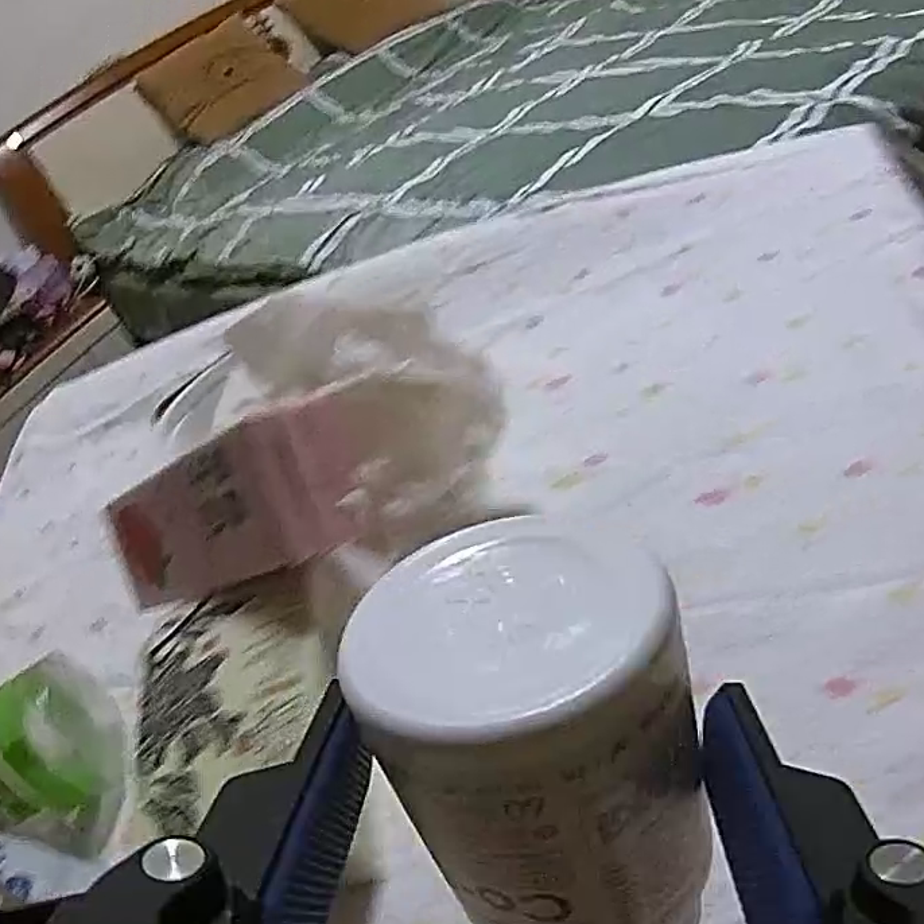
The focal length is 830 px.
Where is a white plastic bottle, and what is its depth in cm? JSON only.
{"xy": [542, 736], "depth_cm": 9.3}
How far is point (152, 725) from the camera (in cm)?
24.3
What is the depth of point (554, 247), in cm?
43.5
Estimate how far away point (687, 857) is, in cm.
11.9
